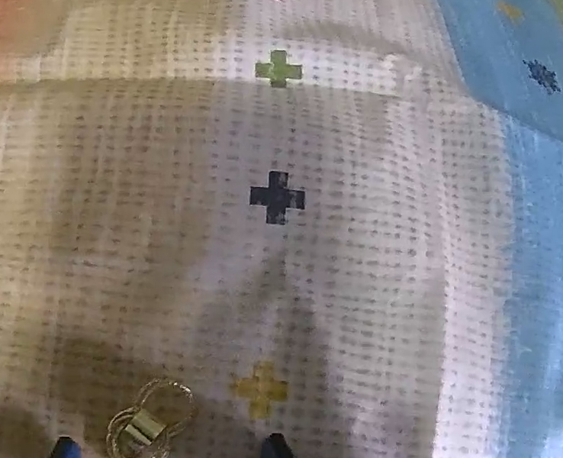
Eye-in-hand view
[INFO] line length the surface at x=16, y=91 to the surface at x=265, y=66: 9.1 centimeters
[INFO] lens-to-surface at x=53, y=108 distance: 14.7 centimeters
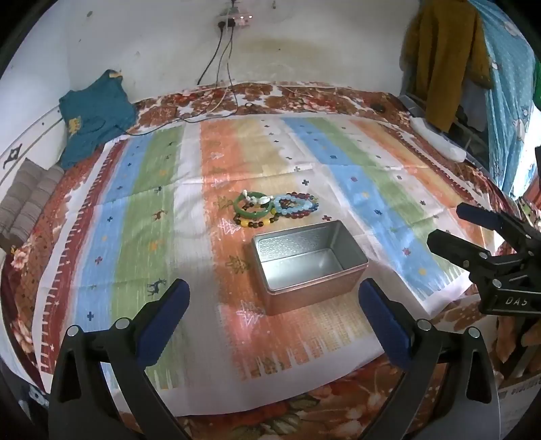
[INFO] line length the surface at x=377, y=376 to the surface at x=333, y=213: 31.4 centimeters
[INFO] lens-to-surface at x=361, y=264 distance: 25.1 centimeters
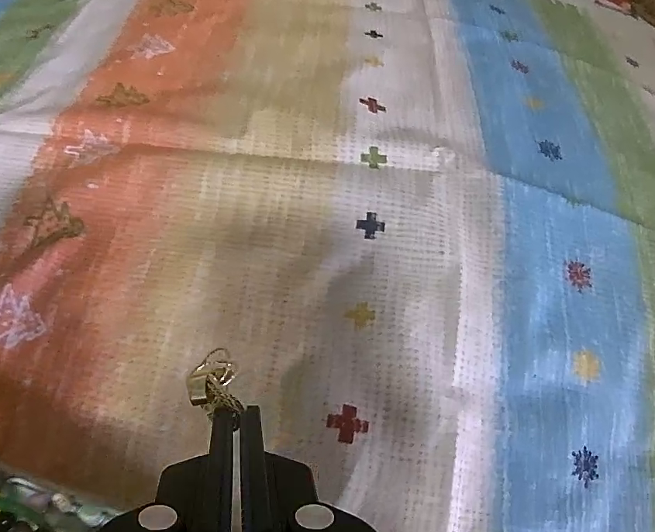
[INFO] line length the surface at x=567, y=169 to the surface at x=59, y=424: 37.6 centimeters
[INFO] lens-to-surface at x=567, y=169 distance: 32.9 centimeters
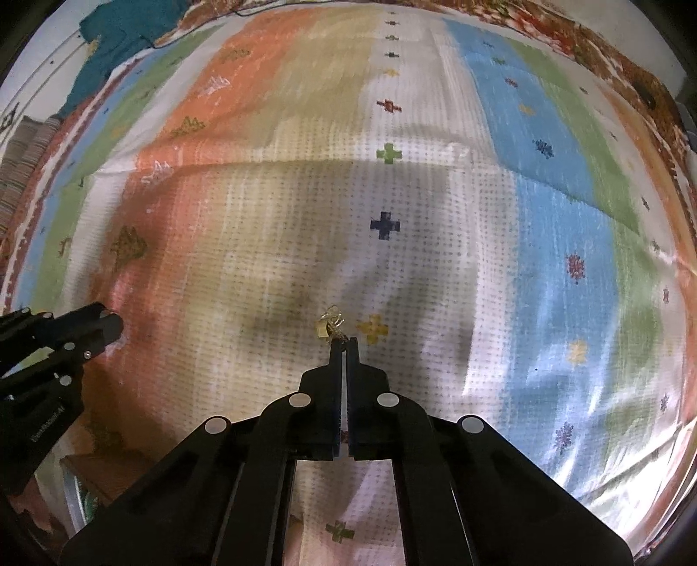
[INFO] line length the surface at x=274, y=65 to the surface at x=181, y=90: 12.2 centimeters
[INFO] lens-to-surface at x=410, y=278 distance: 13.9 centimeters
